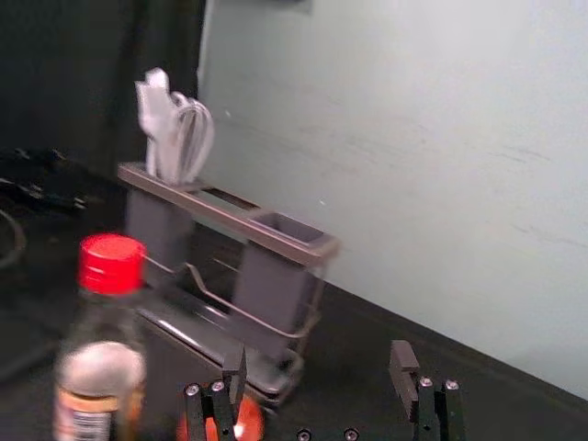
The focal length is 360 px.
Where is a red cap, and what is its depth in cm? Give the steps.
Pixel: (111, 257)
Opposite edges: (109, 294), (114, 234)
Span in pixels = √((114 - 109)² + (294 - 234)²) = 60 px
Actual span ≈ 3.3 cm
Depth = focal length · actual span / span in pixels = 360 · 3.3 / 60 = 19.8 cm
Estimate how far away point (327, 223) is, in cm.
89.9
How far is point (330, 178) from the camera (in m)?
0.872
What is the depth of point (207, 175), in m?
1.021
